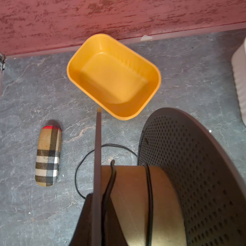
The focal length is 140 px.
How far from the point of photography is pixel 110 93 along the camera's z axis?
1.399 feet

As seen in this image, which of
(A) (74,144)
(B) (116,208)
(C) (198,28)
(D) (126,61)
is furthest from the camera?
(C) (198,28)

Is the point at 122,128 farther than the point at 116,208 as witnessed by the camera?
Yes

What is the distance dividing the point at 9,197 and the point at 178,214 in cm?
47.8

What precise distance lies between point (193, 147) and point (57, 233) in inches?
16.79

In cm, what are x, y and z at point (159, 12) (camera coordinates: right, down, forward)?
(9.6, -29.1, 41.3)

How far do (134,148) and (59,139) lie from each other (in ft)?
0.71

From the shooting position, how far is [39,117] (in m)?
0.41

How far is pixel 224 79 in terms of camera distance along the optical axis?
1.450ft

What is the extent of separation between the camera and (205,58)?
0.46m

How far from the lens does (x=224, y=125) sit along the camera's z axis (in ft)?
1.37

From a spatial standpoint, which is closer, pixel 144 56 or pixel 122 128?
pixel 122 128

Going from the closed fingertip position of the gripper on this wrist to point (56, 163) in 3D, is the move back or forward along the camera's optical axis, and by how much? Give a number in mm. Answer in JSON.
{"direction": "forward", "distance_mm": 267}

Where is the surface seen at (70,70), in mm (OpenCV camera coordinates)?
(-155, -143, 382)

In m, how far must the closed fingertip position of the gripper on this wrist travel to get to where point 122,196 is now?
0.02

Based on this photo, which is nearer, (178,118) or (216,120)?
(178,118)

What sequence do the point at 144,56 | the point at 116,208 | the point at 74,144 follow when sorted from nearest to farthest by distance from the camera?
the point at 116,208, the point at 74,144, the point at 144,56

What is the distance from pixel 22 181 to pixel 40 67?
36.0cm

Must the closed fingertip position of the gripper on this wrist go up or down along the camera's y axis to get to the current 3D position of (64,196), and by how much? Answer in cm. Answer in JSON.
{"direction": "down", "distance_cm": 14.2}

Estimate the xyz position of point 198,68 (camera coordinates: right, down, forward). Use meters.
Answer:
(0.210, -0.148, 0.449)

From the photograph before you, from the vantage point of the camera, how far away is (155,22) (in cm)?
44.4

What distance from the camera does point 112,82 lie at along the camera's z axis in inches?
17.08

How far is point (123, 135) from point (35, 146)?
274mm

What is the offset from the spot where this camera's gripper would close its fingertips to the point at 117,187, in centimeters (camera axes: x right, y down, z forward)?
(1.4, -0.2, 1.8)

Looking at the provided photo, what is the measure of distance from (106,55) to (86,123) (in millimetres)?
218

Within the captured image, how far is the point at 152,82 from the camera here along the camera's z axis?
40.0 cm

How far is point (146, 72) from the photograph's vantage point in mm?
409
